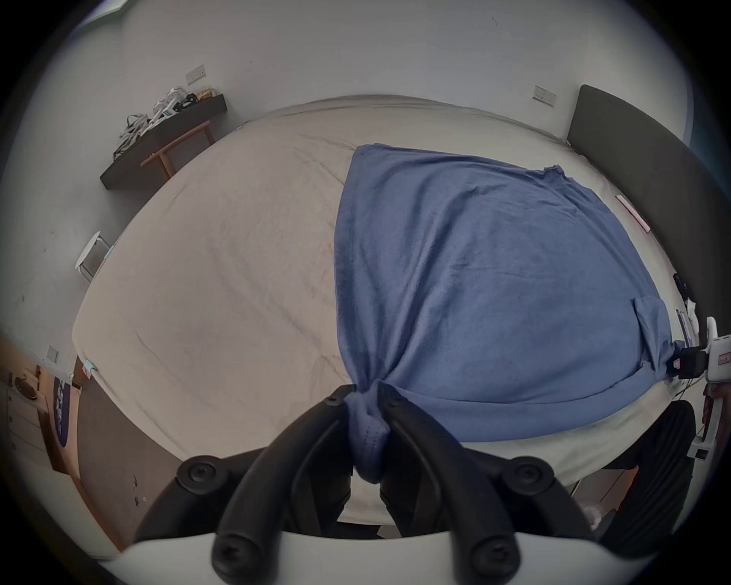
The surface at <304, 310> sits 0.199 m from the camera.
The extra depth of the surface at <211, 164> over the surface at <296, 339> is 0.295 m.
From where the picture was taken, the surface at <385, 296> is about 0.201 m away.
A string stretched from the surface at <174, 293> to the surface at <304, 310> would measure 0.203 m.
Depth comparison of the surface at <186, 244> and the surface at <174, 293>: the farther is the surface at <186, 244>.
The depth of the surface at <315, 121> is 0.597 m.
